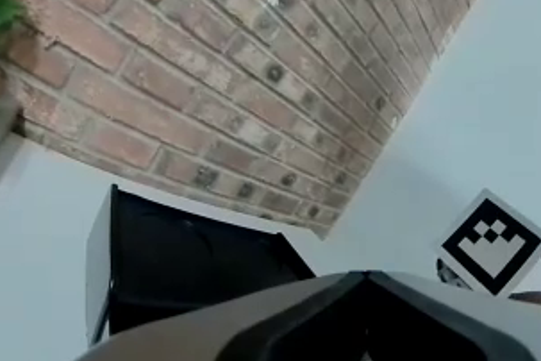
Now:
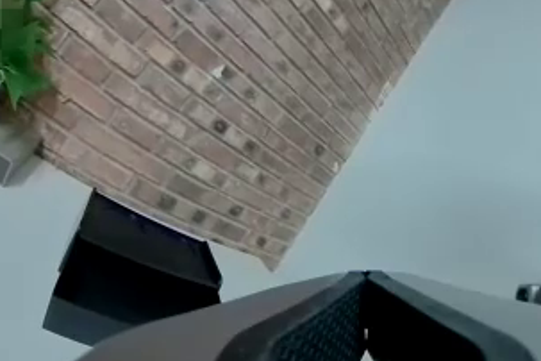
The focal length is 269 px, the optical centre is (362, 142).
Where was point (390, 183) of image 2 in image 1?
[462, 143]
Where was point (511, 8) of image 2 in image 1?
out of view
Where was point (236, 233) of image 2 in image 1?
[288, 205]
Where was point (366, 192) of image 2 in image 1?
[433, 152]
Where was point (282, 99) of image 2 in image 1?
[349, 38]
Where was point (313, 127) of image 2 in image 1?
[377, 75]
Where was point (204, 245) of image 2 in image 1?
[279, 239]
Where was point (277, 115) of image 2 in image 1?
[342, 59]
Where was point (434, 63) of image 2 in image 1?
[502, 9]
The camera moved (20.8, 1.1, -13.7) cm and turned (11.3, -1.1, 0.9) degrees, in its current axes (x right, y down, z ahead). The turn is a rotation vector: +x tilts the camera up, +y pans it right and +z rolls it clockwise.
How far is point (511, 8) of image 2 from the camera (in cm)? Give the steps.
In image 1: out of view, so can't triangulate
Depth ≈ 97.9 cm
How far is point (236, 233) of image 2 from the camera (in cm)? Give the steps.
In image 1: (288, 205)
Lens distortion: too large to triangulate
Depth ≈ 74.7 cm
